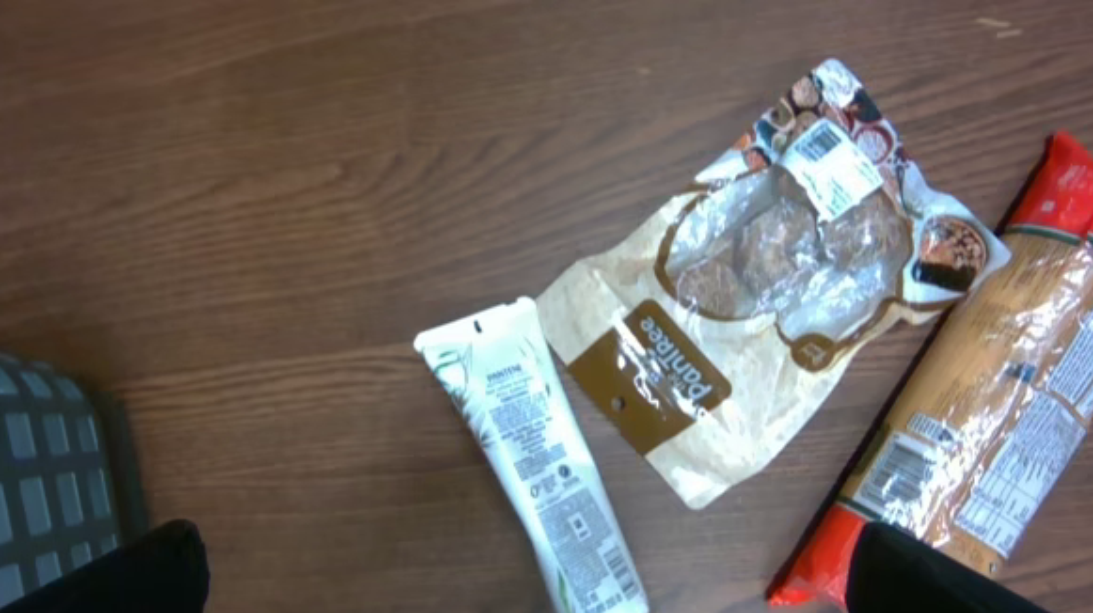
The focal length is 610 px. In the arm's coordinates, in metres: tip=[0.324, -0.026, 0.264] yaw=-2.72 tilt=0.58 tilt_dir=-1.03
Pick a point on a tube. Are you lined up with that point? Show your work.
Tube: pixel (488, 358)
Going straight down, the gripper lands at: (550, 456)
Error right in the image ≈ -0.035 m
Error up in the image ≈ 0.054 m
Image right, in the arm's axes = (cos(yaw), sin(yaw)) = (cos(-2.72), sin(-2.72)) = (-0.912, -0.409)
Image up, in the arm's axes = (-sin(yaw), cos(yaw)) = (0.409, -0.912)
Move = error right × image right + error up × image up = -0.035 × (-0.912, -0.409) + 0.054 × (0.409, -0.912) = (0.054, -0.035) m
Goal = tip + move = (0.324, -0.026) + (0.054, -0.035) = (0.378, -0.061) m
Length of the move = √(0.054² + (-0.035)²) = 0.064 m
Lined up (within 0.02 m)? 0.064 ≥ 0.02, so no
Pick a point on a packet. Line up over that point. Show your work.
Packet: pixel (710, 322)
Going straight down, the gripper lands at: (550, 456)
Error right in the image ≈ 0.087 m
Error up in the image ≈ 0.074 m
Image right, in the arm's axes = (cos(yaw), sin(yaw)) = (cos(-2.72), sin(-2.72)) = (-0.912, -0.409)
Image up, in the arm's axes = (-sin(yaw), cos(yaw)) = (0.409, -0.912)
Move = error right × image right + error up × image up = 0.087 × (-0.912, -0.409) + 0.074 × (0.409, -0.912) = (-0.049, -0.103) m
Goal = tip + move = (0.324, -0.026) + (-0.049, -0.103) = (0.275, -0.129) m
Length of the move = √((-0.049)² + (-0.103)²) = 0.114 m
Lined up before moving (within 0.02 m)? 0.114 ≥ 0.02, so no
